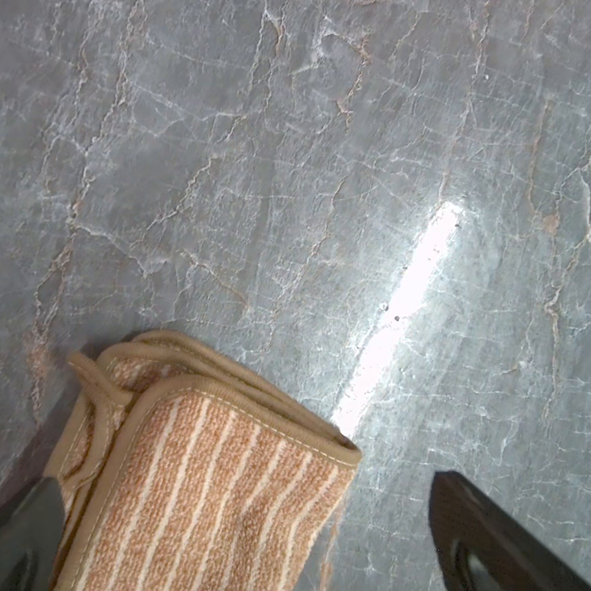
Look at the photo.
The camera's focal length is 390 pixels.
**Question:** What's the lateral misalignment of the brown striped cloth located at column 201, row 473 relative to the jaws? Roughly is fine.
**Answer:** 2 cm left.

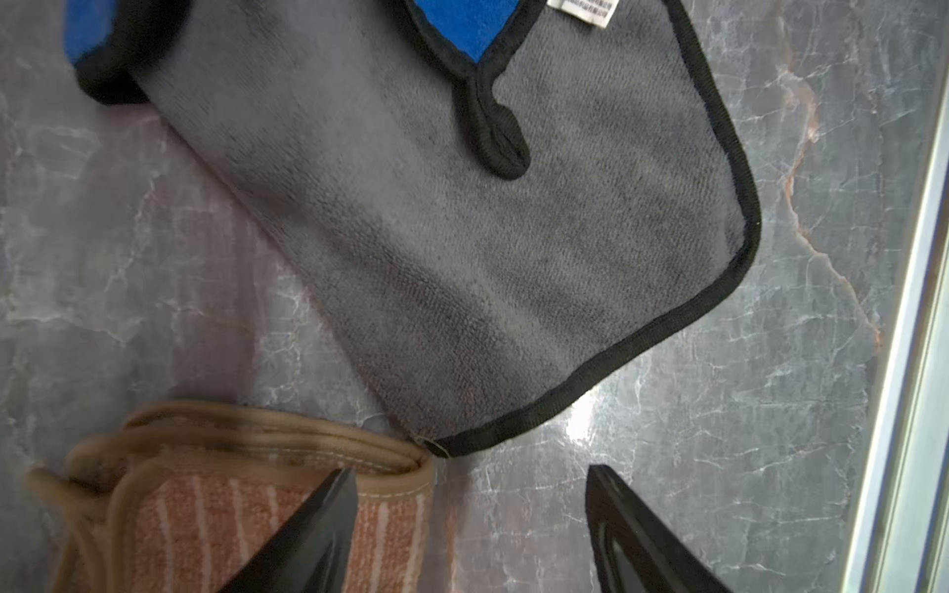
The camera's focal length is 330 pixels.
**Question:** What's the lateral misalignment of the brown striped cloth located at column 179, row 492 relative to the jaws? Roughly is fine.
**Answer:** 10 cm left.

